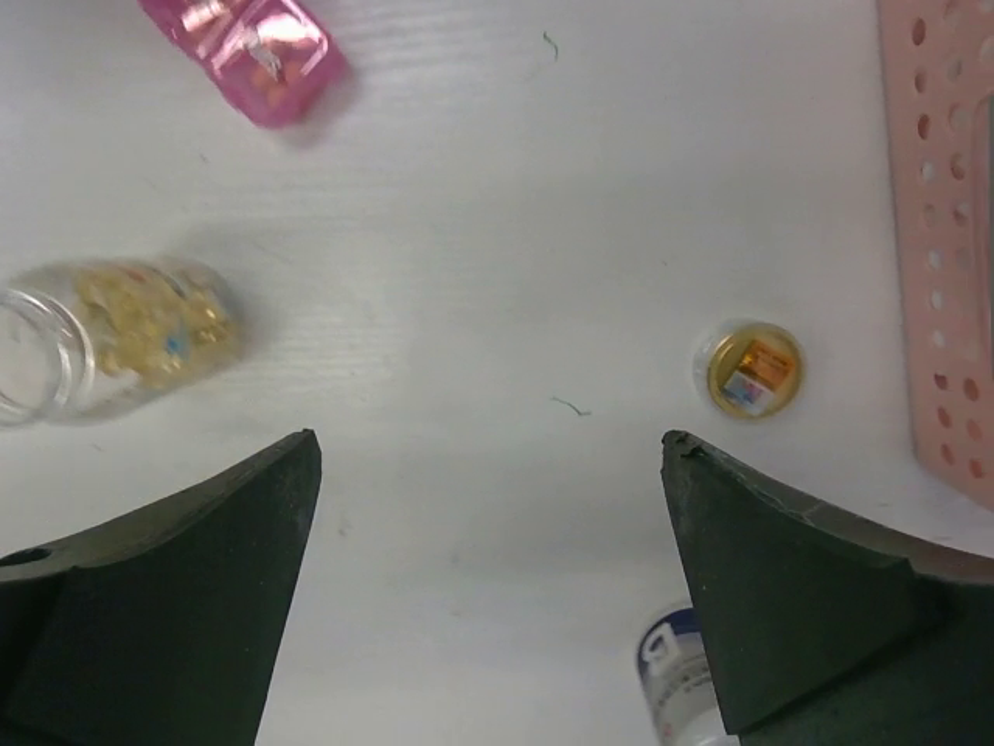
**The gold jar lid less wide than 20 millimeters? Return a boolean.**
False

